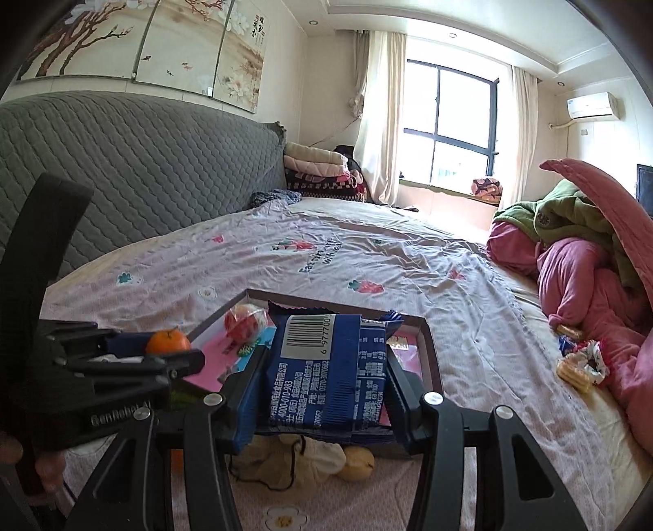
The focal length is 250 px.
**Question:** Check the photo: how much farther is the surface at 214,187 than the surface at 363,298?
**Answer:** about 565mm

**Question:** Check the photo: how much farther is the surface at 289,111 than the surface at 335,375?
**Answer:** about 2044mm

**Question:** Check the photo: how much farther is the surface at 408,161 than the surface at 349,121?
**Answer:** about 652mm

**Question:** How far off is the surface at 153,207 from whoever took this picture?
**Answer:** about 714mm

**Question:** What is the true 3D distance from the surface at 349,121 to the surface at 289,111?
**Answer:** about 674mm

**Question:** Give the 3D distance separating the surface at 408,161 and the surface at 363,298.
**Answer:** about 3250mm

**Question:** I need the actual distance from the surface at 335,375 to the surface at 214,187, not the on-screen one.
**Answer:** about 1197mm

